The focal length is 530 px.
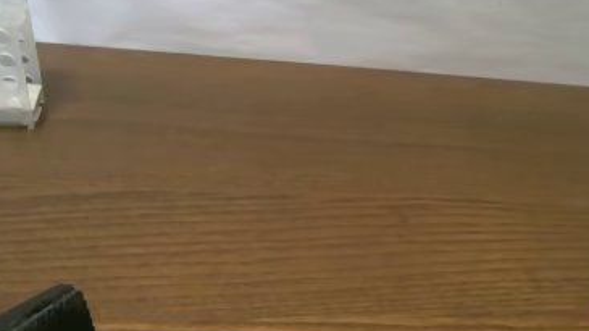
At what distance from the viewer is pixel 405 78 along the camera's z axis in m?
0.640

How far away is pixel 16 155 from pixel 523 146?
0.463 metres

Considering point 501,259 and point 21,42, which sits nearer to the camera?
point 501,259

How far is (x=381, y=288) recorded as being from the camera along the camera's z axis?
346 mm

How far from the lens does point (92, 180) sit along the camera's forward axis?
0.412 metres

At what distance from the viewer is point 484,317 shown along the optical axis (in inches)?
13.08

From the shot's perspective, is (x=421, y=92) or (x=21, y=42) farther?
(x=421, y=92)

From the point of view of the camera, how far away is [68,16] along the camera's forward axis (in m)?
0.587

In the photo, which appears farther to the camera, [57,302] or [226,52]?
[226,52]

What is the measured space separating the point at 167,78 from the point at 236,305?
315mm

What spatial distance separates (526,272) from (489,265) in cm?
2.7

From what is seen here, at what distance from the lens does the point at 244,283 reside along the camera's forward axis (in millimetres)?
338

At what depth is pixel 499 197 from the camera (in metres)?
0.446

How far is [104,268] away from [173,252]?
42 millimetres

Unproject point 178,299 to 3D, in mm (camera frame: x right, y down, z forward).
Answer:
(-68, 80, 324)

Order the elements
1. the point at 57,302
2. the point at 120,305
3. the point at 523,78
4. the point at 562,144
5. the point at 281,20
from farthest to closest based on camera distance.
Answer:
the point at 523,78
the point at 281,20
the point at 562,144
the point at 120,305
the point at 57,302

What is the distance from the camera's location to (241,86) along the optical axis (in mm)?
568

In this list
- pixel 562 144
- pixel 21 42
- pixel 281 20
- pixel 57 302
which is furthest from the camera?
pixel 281 20

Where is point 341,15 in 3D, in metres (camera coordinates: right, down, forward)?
(0.055, -0.175, 0.609)

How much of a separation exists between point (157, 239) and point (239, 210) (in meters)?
0.064

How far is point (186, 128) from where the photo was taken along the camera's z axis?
0.489m

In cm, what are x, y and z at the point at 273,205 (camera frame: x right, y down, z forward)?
(-1.5, 3.1, 40.7)

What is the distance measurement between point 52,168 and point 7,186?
0.034 metres
